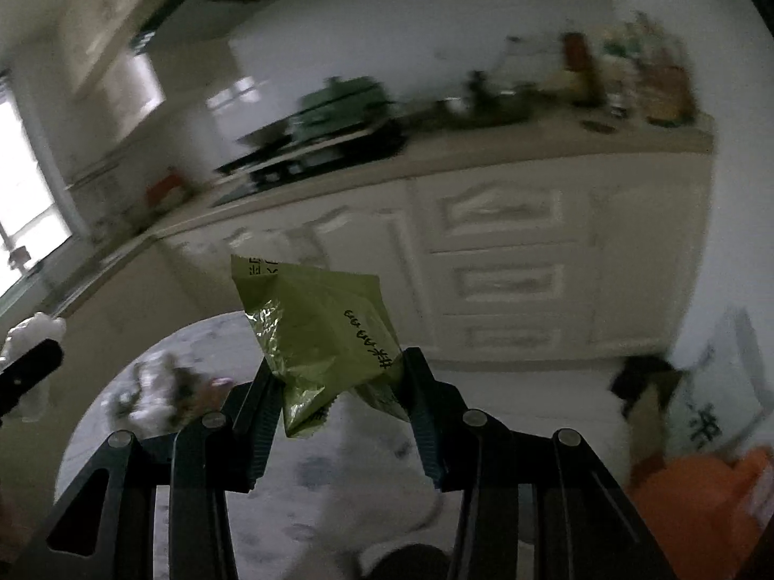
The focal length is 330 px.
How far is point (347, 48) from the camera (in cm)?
110.9
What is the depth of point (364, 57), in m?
1.107
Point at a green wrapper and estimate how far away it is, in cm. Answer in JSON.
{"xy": [325, 334], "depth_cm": 10.3}
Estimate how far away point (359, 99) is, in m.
0.836
